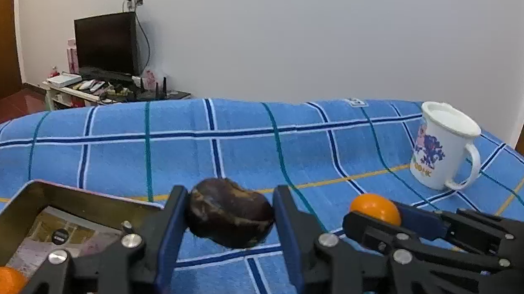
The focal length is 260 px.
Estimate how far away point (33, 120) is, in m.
0.275
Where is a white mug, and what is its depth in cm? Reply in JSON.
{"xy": [444, 149], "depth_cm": 23.5}
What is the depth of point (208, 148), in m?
0.295
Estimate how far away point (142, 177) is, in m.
0.264
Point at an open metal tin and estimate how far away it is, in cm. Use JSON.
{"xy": [79, 201], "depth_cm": 19.2}
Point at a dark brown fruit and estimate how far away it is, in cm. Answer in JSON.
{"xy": [230, 211], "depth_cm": 10.1}
